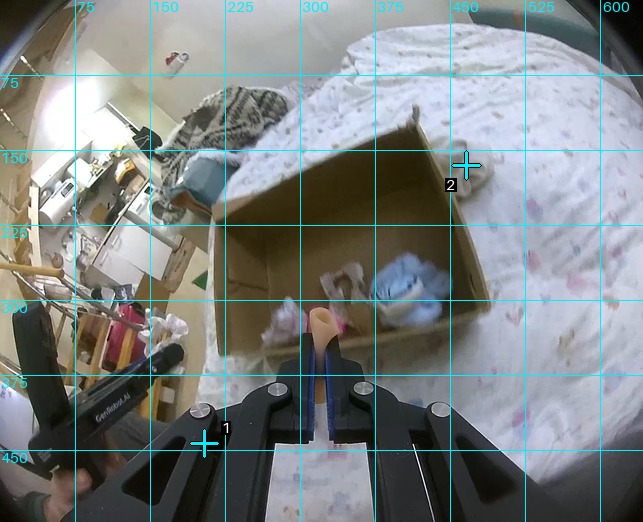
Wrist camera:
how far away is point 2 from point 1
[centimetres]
34.9cm

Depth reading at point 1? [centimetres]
5.4cm

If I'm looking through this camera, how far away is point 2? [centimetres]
24.8cm

